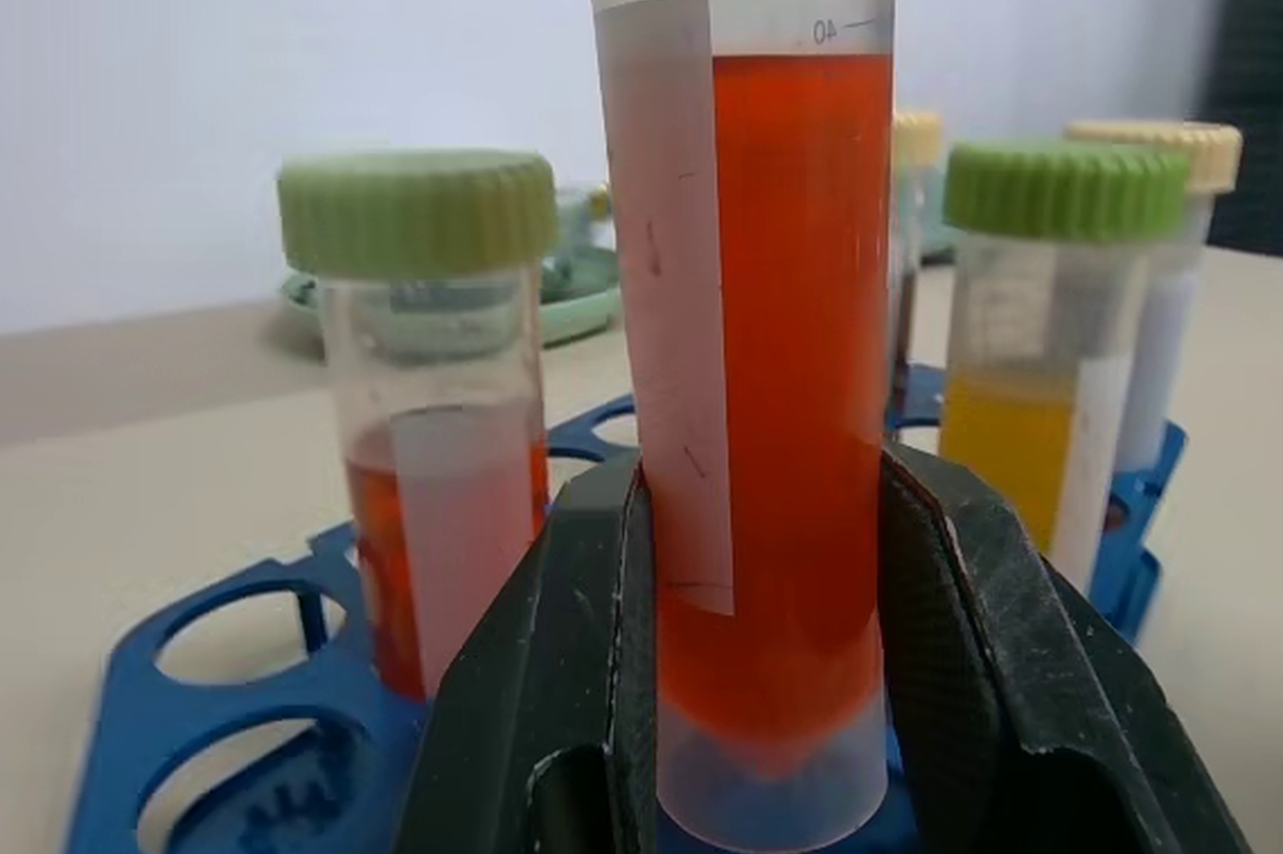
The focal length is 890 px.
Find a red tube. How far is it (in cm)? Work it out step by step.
Pixel: (770, 375)
Edges: (630, 356), (887, 356)
Size in the image = 887 − 630 = 257 px
True size ≈ 2.5 cm
Depth = focal length × true size ÷ size in the image = 890 × 2.5 ÷ 257 = 8.7 cm
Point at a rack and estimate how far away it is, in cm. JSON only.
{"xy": [228, 690], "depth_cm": 13.2}
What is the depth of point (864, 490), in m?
0.089
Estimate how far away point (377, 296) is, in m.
0.105
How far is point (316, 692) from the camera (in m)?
0.130
